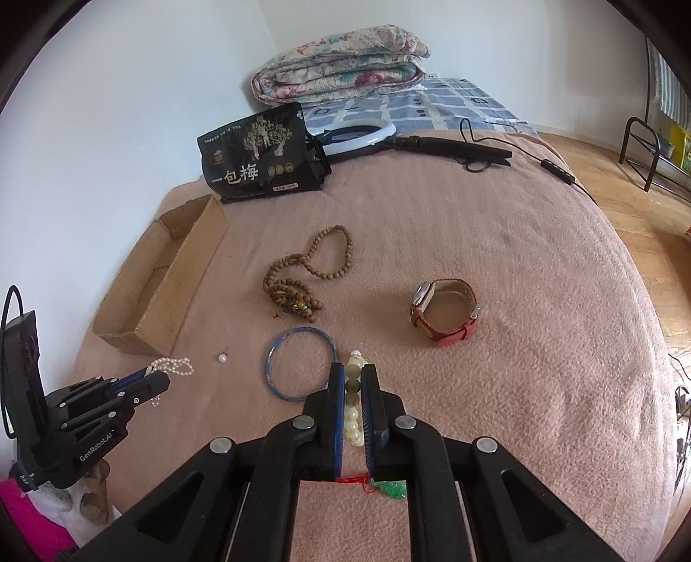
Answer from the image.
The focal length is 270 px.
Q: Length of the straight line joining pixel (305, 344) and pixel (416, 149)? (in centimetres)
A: 38.5
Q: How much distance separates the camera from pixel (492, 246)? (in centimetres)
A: 25.4
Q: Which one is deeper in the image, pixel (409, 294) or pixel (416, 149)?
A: pixel (416, 149)
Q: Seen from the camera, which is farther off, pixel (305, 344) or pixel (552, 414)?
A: pixel (305, 344)
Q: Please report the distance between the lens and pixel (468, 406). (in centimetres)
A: 17.5
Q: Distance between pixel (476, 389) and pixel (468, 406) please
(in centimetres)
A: 1.4
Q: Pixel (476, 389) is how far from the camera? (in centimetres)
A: 18.0
